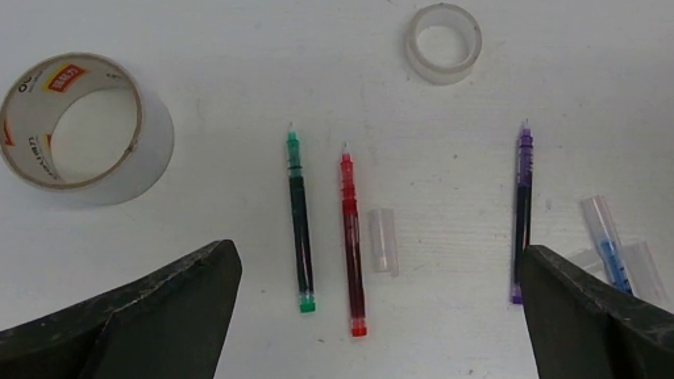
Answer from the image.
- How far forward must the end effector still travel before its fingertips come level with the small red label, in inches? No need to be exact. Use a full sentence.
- Along the gripper's pointing direction, the small red label lies ahead of the fingertips by 7 in.
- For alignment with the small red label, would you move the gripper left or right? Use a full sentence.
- With the gripper as reference, the small red label sits to the left.
